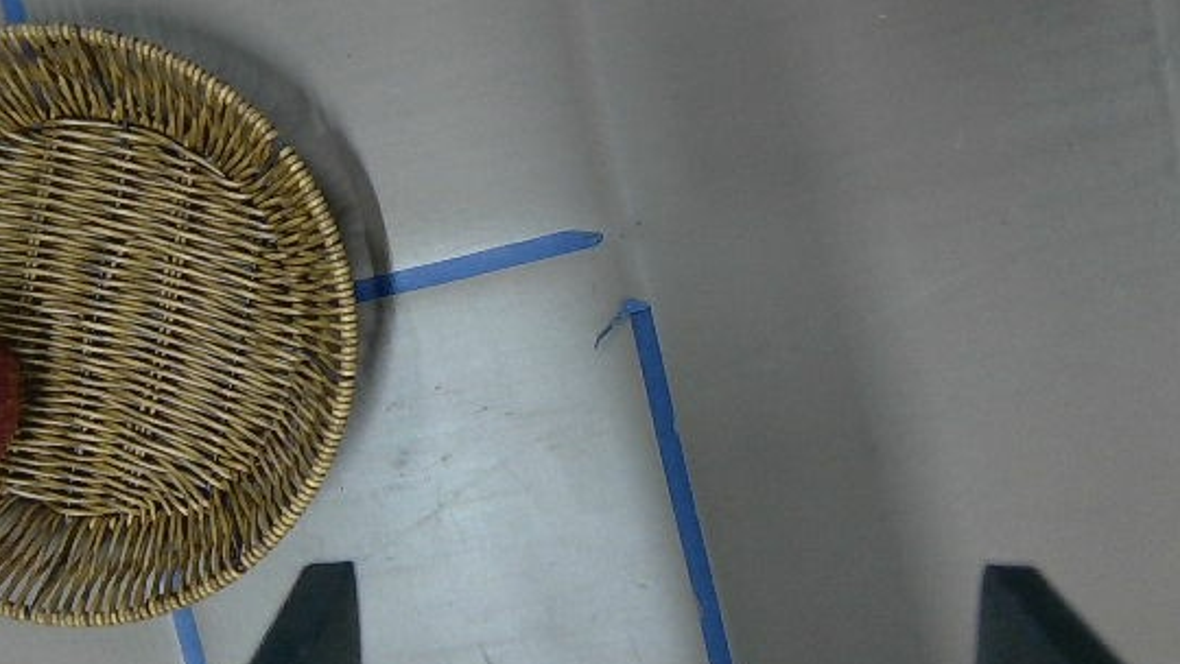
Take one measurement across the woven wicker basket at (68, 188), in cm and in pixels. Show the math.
Physical size ≈ 24.7 cm
Opposite edges: (107, 33), (107, 623)
Size in pixels = 623 − 33 = 590 px
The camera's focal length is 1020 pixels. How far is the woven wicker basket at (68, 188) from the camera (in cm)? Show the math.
Distance = focal length × physical size ÷ size in pixels = 1020 × 24.7 ÷ 590 = 42.7 cm
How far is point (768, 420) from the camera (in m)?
0.45
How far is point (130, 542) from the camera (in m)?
0.46
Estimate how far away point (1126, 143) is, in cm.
43.0
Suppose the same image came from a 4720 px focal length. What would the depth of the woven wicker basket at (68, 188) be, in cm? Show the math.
Distance = focal length × physical size ÷ size in pixels = 4720 × 24.7 ÷ 590 = 197.6 cm
